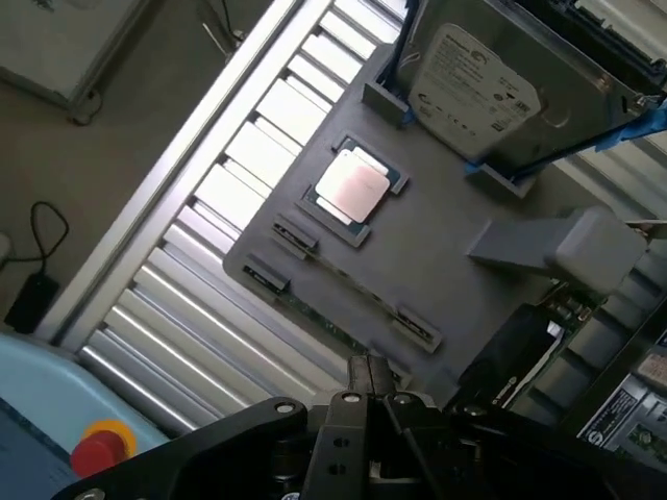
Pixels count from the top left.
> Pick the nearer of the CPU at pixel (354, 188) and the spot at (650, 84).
The spot at (650, 84) is in front.
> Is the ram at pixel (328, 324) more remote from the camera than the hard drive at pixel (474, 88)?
yep
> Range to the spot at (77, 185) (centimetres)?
118.9 cm from the camera.
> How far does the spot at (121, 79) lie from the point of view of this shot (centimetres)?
Roughly 116.7 cm.
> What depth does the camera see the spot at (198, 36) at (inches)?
Maybe 45.4 in.
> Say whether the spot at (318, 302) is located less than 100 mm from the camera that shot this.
nope
